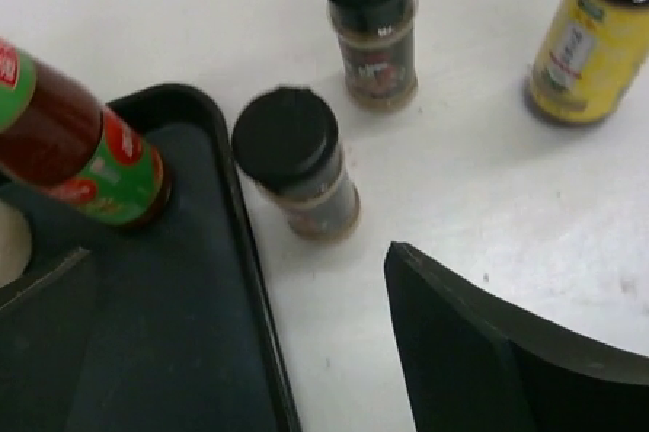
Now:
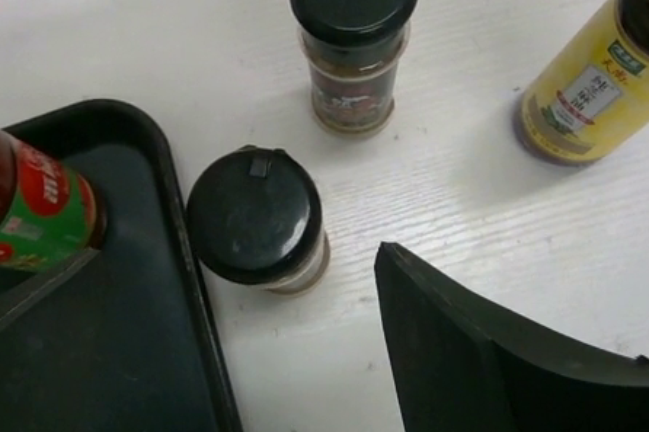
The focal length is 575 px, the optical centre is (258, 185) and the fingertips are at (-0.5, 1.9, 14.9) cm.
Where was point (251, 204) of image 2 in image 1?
[282, 128]
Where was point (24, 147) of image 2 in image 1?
[110, 111]
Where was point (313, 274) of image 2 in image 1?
[344, 222]
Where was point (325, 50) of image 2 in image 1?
[345, 17]
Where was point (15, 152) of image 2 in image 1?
[103, 109]
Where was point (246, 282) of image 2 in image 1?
[278, 190]
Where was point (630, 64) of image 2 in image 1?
[595, 12]
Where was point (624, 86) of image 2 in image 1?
[595, 34]
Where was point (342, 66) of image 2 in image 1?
[360, 30]
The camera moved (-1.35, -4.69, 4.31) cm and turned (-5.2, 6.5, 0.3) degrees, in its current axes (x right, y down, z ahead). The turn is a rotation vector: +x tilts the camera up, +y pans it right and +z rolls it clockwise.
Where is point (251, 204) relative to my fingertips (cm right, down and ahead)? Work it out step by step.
In image 1: (282, 128)
Lens distortion: small
Without the rotation = (282, 128) rotated by (5.2, -6.5, -0.3) degrees = (216, 75)
Disparity in y = 75 - 204 = -129 px
Pixels from centre = 75 - 185 = -110 px
Depth = (focal length × move down - pixels from centre × move ahead) / disparity = (575 × (-4.69) - (-110) × 4.31) / (-129) = (-2696.75 - (-474.1)) / (-129) = -2222.65 / (-129) = 17.2 cm
Right of the camera = (x - centre x) × depth / focal length = (251 - 258) × 17.2 / 575 = -0.2 cm
Down from the camera = (y - centre y) × depth / focal length = (204 - 185) × 17.2 / 575 = 0.6 cm
Offset = (right, down, depth) - fingertips = (-0.2, 0.6, 17.2) - (-0.5, 1.9, 14.9) = (0.3, -1.3, 2.3) cm
Would closing now pinch that exact spot? no
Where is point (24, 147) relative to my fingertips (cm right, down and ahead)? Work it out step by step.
In image 1: (110, 111)
Lens distortion: small
Without the rotation = (110, 111) rotated by (5.2, -6.5, -0.3) degrees = (34, 54)
Disparity in y = 54 - 147 = -93 px
Pixels from centre = 54 - 185 = -131 px
Depth = (focal length × move down - pixels from centre × move ahead) / disparity = (575 × (-4.69) - (-131) × 4.31) / (-93) = (-2696.75 - (-564.61)) / (-93) = -2132.14 / (-93) = 22.9 cm
Right of the camera = (x - centre x) × depth / focal length = (24 - 258) × 22.9 / 575 = -9.3 cm
Down from the camera = (y - centre y) × depth / focal length = (147 - 185) × 22.9 / 575 = -1.5 cm
Offset = (right, down, depth) - fingertips = (-9.3, -1.5, 22.9) - (-0.5, 1.9, 14.9) = (-8.8, -3.4, 8.0) cm
Would closing now pinch that exact spot? no
